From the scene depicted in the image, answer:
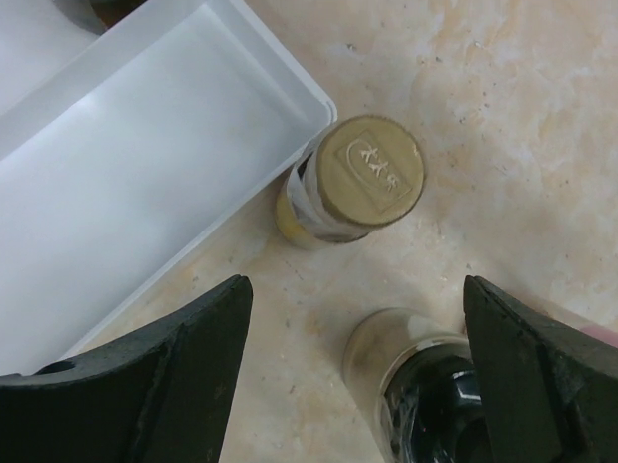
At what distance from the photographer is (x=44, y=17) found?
0.804 ft

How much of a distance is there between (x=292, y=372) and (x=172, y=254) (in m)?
0.096

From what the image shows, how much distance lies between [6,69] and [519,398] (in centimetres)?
28.3

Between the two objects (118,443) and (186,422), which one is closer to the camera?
(118,443)

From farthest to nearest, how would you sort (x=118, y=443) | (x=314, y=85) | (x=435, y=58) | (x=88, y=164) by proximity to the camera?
1. (x=435, y=58)
2. (x=88, y=164)
3. (x=314, y=85)
4. (x=118, y=443)

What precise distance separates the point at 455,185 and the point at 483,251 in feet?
0.154

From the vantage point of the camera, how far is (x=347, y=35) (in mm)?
263

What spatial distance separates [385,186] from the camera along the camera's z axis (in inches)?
4.19

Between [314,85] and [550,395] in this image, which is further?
[314,85]

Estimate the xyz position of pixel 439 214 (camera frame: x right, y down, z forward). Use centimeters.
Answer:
(8.3, -1.1, 26.6)

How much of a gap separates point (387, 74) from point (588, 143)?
0.486 feet

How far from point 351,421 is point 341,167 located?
0.202 metres

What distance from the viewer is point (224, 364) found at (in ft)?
0.404

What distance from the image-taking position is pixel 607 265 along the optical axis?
276mm

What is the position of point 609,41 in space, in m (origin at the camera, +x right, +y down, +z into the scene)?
(0.211, -0.134, 0.279)

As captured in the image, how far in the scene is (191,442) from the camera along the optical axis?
100 mm

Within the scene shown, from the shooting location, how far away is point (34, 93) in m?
0.236

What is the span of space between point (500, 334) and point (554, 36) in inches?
10.23

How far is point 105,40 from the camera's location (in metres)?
0.227

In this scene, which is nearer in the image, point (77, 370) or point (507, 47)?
point (77, 370)

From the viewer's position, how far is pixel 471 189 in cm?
26.8

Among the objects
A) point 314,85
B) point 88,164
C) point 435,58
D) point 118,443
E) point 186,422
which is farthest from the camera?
point 435,58

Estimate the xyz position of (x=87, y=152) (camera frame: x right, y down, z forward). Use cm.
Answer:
(-11.9, -4.3, 24.7)
